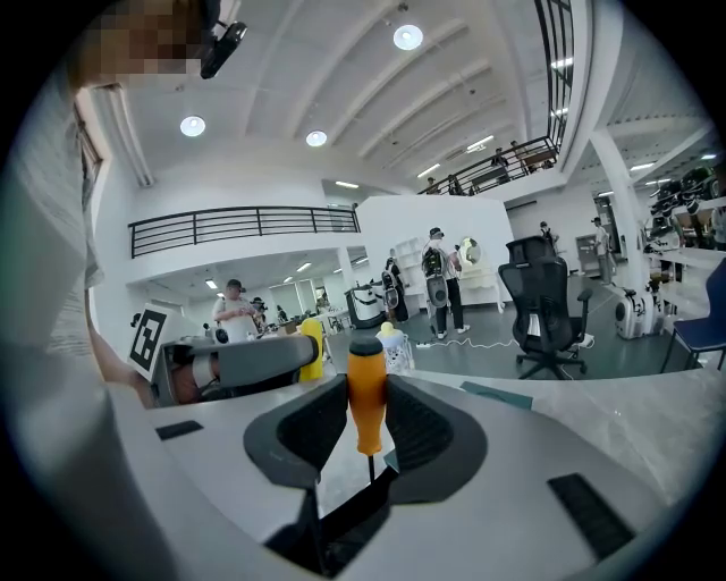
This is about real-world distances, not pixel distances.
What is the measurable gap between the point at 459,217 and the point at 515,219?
233.7 centimetres

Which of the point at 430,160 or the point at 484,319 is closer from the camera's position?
the point at 484,319

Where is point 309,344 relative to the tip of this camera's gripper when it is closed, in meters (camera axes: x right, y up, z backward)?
(-0.040, 0.010, -0.027)

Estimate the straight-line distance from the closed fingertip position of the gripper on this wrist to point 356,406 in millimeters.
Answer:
24

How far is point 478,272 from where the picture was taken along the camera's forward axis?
3.094 meters

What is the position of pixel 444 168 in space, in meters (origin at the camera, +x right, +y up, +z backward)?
(3.392, 5.376, -6.055)

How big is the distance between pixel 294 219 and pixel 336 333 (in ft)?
11.278

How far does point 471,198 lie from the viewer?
9.790ft

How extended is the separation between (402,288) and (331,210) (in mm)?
3403

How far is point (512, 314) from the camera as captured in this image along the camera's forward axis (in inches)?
95.00

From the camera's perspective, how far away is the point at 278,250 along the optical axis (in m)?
3.943

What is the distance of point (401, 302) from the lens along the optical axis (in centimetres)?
385.6

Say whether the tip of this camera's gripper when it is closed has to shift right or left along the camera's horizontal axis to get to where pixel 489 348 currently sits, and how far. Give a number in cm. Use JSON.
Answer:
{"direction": "right", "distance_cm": 152.5}

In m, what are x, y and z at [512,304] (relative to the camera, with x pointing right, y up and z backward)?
(2.920, -0.239, -2.791)

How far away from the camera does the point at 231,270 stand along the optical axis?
412.2 cm

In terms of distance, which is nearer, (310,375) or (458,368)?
(310,375)

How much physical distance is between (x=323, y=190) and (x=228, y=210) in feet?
10.432

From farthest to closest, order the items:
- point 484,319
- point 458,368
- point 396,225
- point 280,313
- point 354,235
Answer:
1. point 280,313
2. point 354,235
3. point 396,225
4. point 484,319
5. point 458,368

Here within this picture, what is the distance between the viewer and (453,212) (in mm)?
3315

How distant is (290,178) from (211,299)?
4.800 m

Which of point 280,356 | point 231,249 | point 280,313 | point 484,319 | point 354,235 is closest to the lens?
point 280,356

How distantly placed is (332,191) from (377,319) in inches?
184.94

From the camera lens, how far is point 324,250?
4863mm

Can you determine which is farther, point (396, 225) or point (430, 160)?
point (430, 160)

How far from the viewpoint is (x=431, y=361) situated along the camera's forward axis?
2.003 meters

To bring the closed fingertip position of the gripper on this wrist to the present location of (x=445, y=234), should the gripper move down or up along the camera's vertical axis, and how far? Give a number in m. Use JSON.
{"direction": "up", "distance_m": 1.367}

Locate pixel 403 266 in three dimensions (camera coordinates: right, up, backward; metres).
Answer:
(0.988, 0.698, -4.394)
